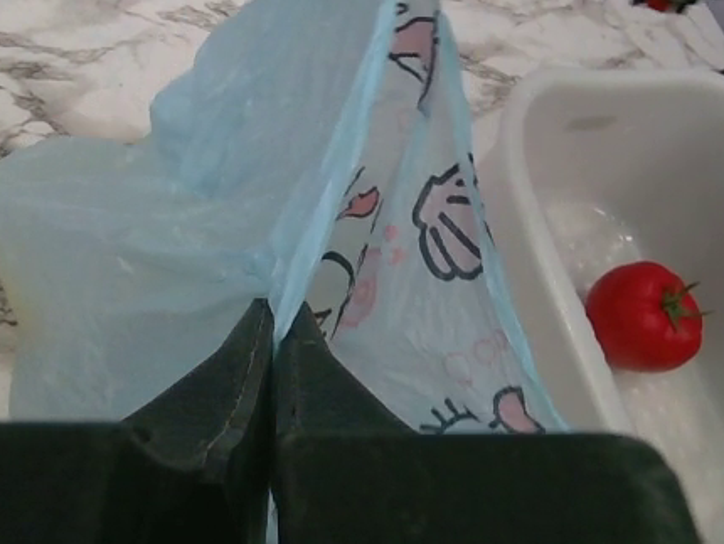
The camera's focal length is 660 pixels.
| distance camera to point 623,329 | 48.9 centimeters |
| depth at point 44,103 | 41.2 centimeters |
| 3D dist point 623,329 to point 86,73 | 42.0 centimeters |
